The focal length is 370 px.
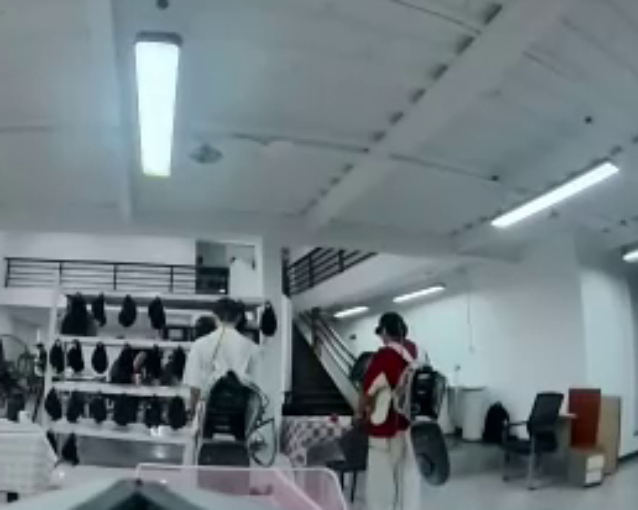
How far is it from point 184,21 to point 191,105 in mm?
680

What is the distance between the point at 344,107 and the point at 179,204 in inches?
76.33

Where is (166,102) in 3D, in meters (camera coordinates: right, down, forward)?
(-0.689, -0.776, 1.705)

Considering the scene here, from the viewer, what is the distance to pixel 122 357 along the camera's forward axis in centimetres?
265.0

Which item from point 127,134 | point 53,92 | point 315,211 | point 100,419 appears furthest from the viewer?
point 315,211

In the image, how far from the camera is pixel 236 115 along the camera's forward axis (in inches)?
97.36

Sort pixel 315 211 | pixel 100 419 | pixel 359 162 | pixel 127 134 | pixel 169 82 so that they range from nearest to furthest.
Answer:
pixel 169 82 < pixel 127 134 < pixel 100 419 < pixel 359 162 < pixel 315 211

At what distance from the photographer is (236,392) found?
2.002 metres

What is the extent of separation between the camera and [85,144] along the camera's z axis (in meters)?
2.398

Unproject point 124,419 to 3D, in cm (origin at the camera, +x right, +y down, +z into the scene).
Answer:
(-150.3, 136.7, 258.4)

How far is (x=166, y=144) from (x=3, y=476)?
2.226 meters

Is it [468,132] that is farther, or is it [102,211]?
[102,211]

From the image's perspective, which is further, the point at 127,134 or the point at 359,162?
the point at 359,162

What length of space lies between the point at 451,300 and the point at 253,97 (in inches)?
185.05

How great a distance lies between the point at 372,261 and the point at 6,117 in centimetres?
541.8

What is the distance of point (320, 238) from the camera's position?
14.145 ft

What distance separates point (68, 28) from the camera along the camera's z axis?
1461 mm

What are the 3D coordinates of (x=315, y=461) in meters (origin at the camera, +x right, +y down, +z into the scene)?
(0.077, 1.833, 3.206)

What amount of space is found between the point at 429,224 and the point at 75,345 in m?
4.018

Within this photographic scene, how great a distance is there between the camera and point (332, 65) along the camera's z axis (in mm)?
2186

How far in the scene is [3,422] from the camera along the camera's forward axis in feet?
5.371

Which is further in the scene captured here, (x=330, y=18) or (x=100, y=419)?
(x=100, y=419)

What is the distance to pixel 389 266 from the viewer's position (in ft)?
19.974
